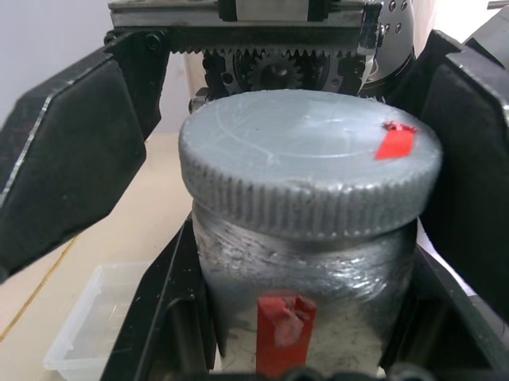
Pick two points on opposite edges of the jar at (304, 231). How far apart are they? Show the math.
Physical span ≈ 4.2 cm
Edges: (194, 228), (415, 235)
Span in pixels = sqrt((415 - 194)^2 + (235 - 228)^2) = 221 px
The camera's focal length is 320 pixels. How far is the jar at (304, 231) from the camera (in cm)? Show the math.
Distance from the camera = focal length * physical span / span in pixels = 320 * 4.2 / 221 = 6.1 cm
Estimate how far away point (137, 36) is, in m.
0.082
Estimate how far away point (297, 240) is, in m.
0.051
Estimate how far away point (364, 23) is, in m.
0.081
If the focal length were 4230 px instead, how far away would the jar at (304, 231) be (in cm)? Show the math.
Distance from the camera = focal length * physical span / span in pixels = 4230 * 4.2 / 221 = 80.4 cm
